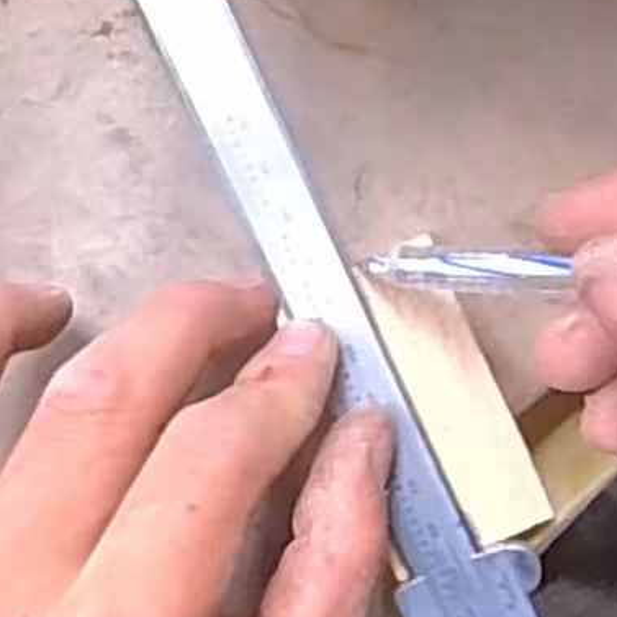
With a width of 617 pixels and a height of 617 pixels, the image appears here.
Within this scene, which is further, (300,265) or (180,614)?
(300,265)

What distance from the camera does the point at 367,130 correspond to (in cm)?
22.4

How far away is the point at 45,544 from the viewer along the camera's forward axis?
178 millimetres

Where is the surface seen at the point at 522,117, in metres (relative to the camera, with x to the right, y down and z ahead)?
(0.043, -0.039, 0.220)

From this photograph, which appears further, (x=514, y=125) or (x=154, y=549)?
(x=514, y=125)

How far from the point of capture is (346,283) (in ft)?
0.718

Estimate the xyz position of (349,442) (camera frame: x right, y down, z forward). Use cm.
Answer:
(0.8, 2.5, 20.4)

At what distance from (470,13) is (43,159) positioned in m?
0.093

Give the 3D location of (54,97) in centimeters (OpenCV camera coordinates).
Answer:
(-5.2, -4.4, 23.1)

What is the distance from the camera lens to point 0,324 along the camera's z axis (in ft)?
0.648

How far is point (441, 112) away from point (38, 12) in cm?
8.5

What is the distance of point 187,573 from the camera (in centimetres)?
17.0

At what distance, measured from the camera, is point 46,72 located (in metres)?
0.230

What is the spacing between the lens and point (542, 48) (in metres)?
0.218

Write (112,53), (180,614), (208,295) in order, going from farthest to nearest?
(112,53) → (208,295) → (180,614)

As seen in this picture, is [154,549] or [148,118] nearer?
[154,549]

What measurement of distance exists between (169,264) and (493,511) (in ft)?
0.280

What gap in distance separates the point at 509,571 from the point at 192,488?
3.01 inches

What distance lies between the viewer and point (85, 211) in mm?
233

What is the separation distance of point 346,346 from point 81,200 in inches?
2.55

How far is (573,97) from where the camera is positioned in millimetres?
218

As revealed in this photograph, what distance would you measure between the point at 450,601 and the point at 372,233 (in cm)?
7.8

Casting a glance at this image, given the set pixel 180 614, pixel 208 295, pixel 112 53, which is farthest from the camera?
pixel 112 53
